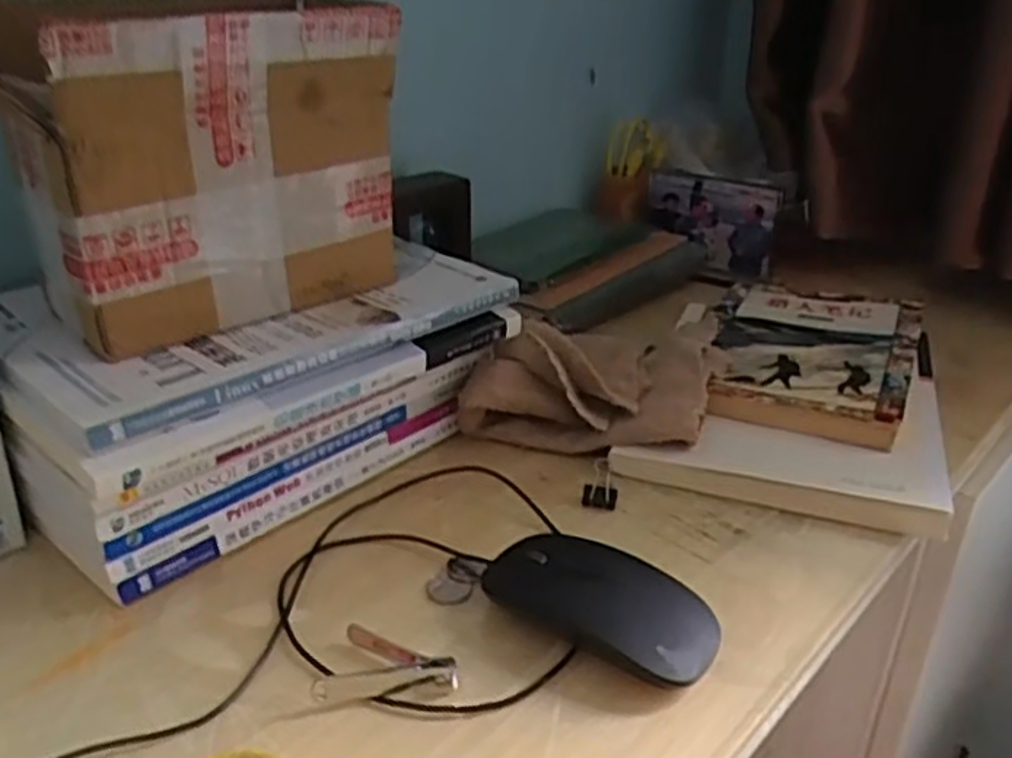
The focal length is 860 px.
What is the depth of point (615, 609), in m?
0.38
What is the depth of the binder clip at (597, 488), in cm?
50.0
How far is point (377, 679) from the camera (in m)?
0.37
